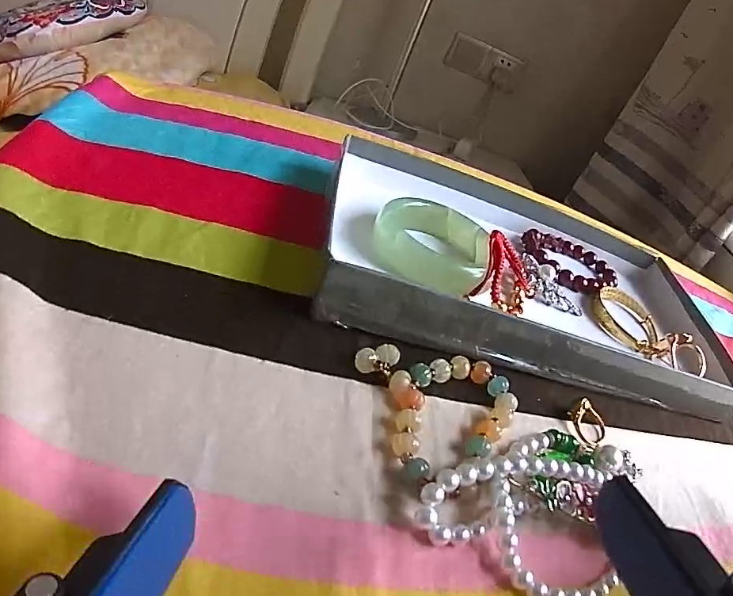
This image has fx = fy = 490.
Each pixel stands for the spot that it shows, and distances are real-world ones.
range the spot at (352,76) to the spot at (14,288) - 101.2 centimetres
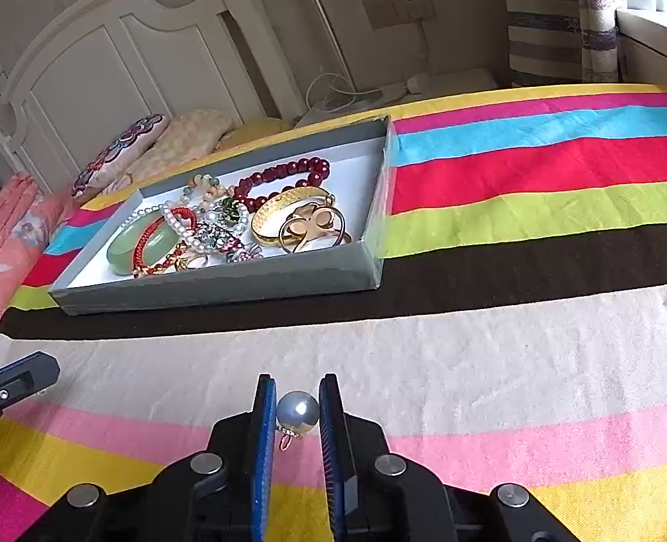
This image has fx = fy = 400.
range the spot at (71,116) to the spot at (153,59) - 50.9 centimetres
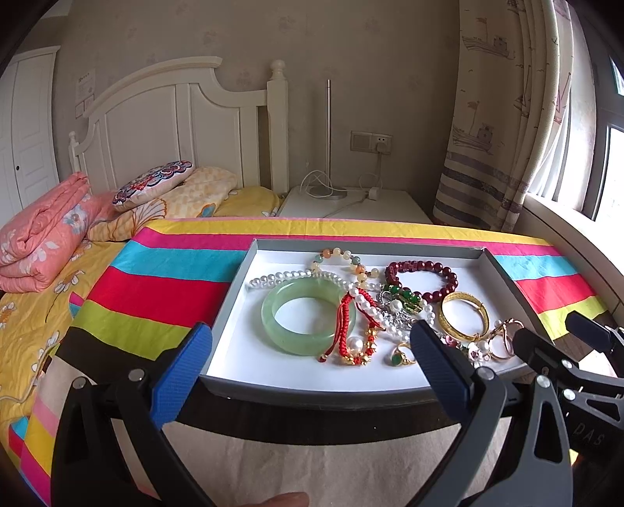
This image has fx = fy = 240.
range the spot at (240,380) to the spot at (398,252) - 21.1 centimetres
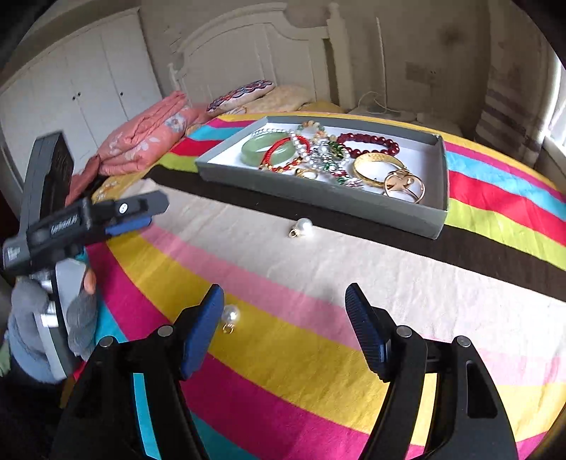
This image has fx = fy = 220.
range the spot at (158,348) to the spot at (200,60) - 177.7 centimetres
